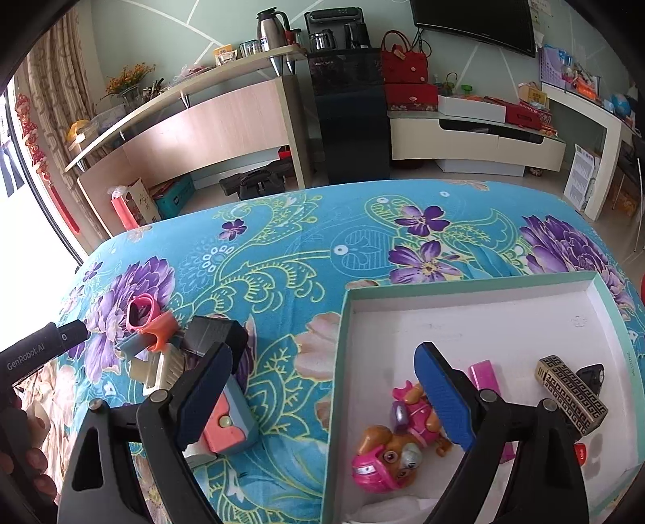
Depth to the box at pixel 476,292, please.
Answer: 179 millimetres
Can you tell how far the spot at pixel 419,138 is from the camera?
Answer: 1017 millimetres
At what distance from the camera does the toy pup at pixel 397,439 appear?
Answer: 110 millimetres
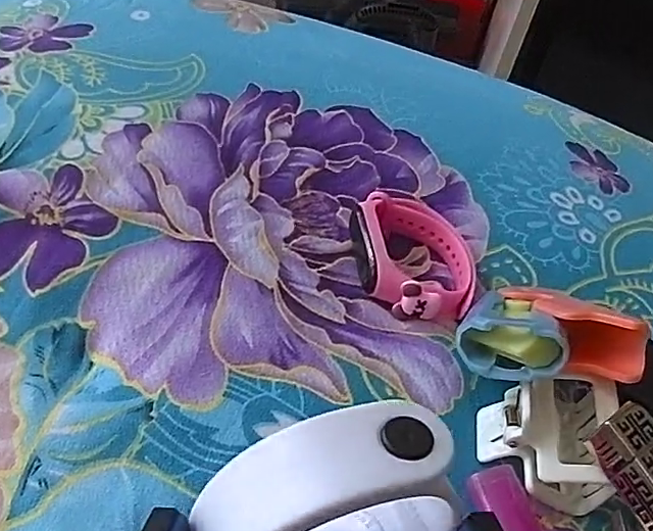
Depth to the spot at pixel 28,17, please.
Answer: 382 millimetres
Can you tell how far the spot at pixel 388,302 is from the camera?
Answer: 257 millimetres
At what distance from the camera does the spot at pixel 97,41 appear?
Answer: 371 millimetres
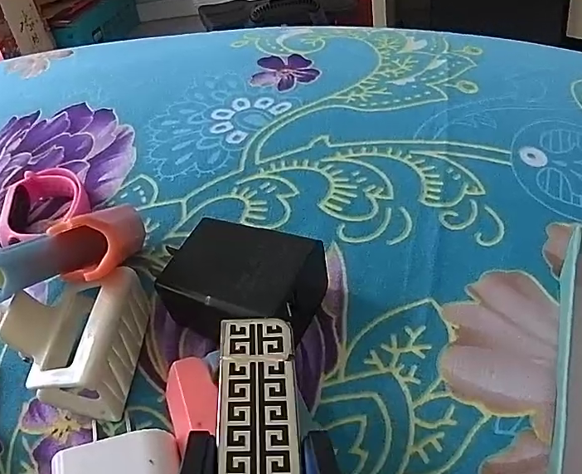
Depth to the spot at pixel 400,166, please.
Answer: 238 millimetres
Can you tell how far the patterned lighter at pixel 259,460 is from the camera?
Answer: 103 millimetres
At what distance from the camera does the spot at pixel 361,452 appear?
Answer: 149 millimetres
